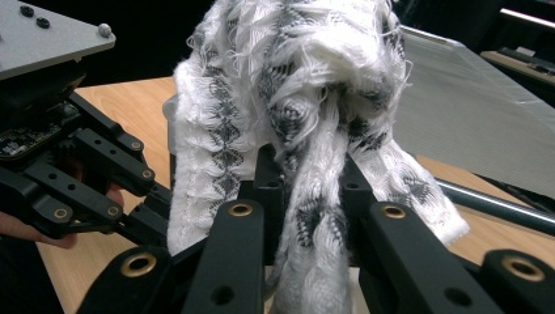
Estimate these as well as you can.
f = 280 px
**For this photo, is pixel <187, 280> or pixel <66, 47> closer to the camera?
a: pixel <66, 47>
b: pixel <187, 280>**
b: pixel <187, 280>

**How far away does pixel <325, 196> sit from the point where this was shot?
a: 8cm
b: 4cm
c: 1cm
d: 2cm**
a: 8cm

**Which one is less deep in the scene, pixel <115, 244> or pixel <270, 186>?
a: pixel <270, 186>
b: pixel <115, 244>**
a: pixel <270, 186>

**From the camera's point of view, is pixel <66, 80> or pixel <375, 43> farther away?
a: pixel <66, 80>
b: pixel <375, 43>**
a: pixel <66, 80>

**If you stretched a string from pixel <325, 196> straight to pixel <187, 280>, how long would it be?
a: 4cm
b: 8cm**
a: 4cm

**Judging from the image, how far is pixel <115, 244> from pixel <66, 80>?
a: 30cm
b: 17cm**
b: 17cm

